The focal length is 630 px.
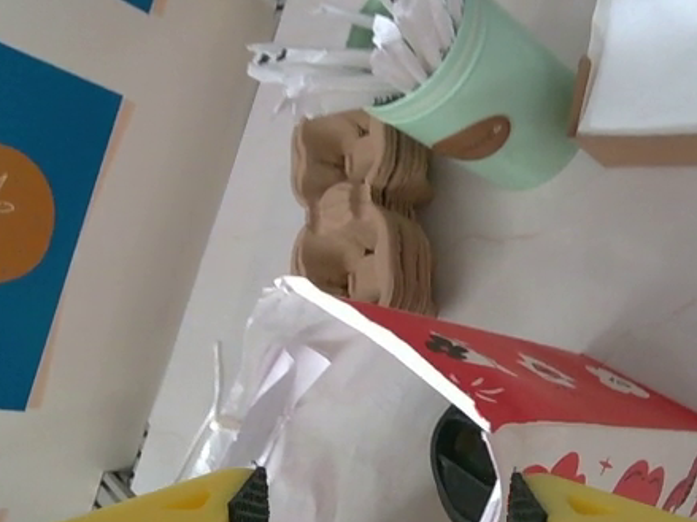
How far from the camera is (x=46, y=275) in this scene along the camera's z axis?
0.777 metres

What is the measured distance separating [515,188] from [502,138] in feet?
0.250

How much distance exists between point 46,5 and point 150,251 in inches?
12.45

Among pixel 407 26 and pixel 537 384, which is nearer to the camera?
pixel 537 384

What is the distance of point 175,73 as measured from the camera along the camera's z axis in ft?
2.755

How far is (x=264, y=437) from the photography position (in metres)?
0.280

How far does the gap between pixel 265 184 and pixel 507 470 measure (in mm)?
616

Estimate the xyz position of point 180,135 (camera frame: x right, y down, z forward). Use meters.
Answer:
(-0.227, -0.170, 0.859)

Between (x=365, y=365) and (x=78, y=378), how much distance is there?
641mm

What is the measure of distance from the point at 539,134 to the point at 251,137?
18.08 inches

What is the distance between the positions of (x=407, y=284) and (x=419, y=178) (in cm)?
10.0

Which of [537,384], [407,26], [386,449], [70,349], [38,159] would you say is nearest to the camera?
[537,384]

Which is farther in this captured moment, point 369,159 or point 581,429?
point 369,159

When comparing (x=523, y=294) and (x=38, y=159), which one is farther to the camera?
(x=38, y=159)

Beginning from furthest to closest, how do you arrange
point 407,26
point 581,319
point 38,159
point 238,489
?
point 38,159 > point 581,319 > point 407,26 > point 238,489

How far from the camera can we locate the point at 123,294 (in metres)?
0.844

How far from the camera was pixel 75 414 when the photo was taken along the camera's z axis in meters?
0.828

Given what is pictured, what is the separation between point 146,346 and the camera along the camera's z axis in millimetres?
879

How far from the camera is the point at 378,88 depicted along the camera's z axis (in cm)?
39.0

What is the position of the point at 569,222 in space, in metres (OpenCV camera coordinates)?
(0.161, -0.028, 0.447)

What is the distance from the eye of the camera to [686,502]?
0.296 metres

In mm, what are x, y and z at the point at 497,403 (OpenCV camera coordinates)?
(44, 42, 181)

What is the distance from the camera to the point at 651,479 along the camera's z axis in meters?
0.251
